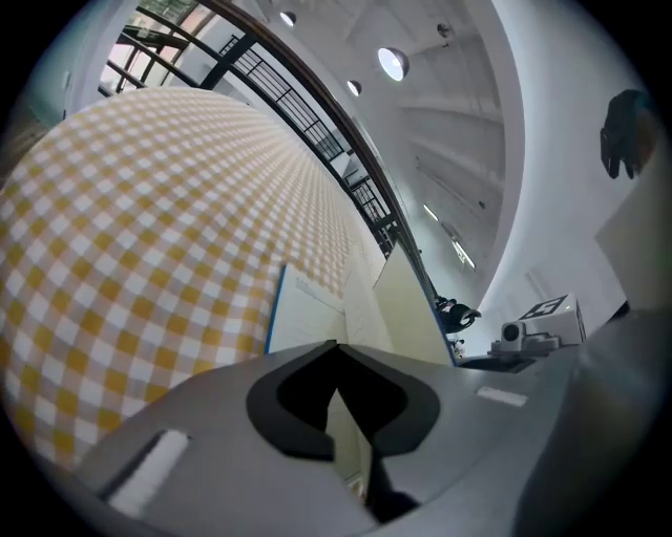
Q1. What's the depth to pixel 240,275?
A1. 13.4 cm.

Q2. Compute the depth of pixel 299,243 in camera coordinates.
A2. 23.6 cm.

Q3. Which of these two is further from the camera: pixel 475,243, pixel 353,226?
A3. Pixel 475,243.

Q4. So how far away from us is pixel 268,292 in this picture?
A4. 15.2 cm.

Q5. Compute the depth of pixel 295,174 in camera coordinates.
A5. 34.3 cm.

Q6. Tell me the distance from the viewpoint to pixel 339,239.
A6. 38.8 cm.

